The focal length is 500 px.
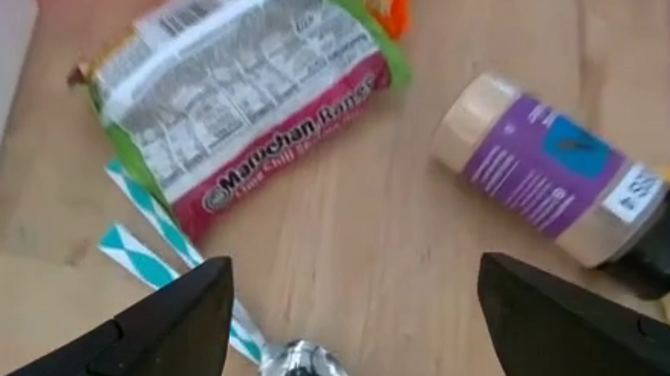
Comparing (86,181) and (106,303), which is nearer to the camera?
(106,303)

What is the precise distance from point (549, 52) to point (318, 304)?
185mm

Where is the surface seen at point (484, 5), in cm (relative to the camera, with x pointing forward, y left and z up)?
(28.9, -8.6, 10.5)

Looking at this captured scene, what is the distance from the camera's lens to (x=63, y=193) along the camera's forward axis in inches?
9.79

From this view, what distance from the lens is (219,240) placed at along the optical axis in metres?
0.238

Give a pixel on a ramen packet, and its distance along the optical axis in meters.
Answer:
(250,86), 0.224 meters

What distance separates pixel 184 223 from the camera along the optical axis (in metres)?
0.225

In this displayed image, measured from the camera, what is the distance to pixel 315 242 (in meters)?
0.238

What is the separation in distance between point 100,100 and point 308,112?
0.100 metres

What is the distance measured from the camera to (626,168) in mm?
200

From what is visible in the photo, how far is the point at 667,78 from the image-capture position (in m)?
0.269

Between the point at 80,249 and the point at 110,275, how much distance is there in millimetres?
22

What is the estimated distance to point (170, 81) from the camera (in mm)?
219

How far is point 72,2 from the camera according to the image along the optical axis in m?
0.296

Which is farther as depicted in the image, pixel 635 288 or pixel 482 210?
pixel 482 210

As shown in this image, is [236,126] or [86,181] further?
[86,181]

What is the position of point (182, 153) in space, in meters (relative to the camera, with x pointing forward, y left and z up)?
(0.219, 0.069, 0.015)

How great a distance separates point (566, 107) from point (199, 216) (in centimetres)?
19.4
